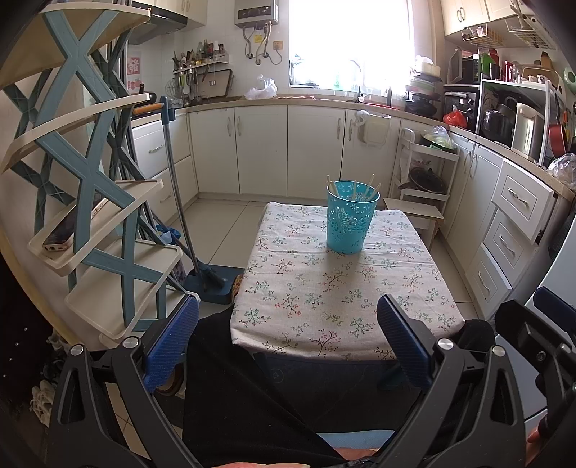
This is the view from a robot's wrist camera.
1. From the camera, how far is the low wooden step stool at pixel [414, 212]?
1116 millimeters or so.
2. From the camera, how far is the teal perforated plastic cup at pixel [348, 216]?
500 millimeters or so.
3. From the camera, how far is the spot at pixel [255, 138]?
1423 millimeters or so.
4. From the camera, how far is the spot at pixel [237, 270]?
1092 millimeters or so.
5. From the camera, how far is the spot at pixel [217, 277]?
933 millimeters or so.
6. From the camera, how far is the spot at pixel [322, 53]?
1410 millimeters or so.
